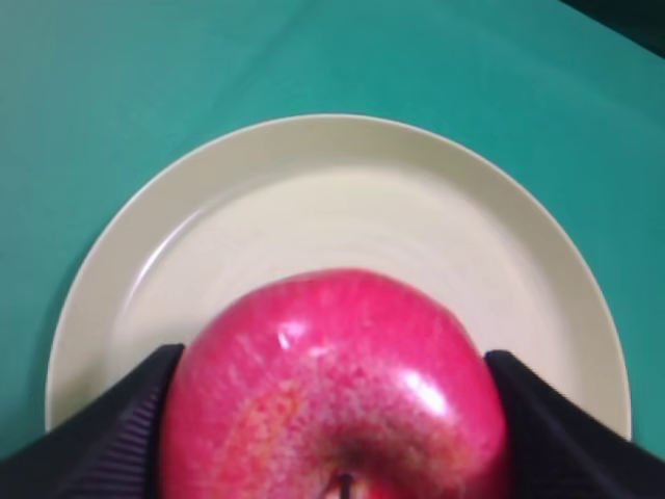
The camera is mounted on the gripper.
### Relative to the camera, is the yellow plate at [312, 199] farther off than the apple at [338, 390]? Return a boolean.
true

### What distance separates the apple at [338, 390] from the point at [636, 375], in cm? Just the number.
18.3

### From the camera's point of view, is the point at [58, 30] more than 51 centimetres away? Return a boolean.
false

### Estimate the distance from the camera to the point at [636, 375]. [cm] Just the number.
23.4

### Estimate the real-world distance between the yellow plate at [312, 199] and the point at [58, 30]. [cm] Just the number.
12.3

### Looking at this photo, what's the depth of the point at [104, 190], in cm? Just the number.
23.1

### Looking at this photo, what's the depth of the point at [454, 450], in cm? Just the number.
9.2

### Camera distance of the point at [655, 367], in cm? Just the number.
23.6

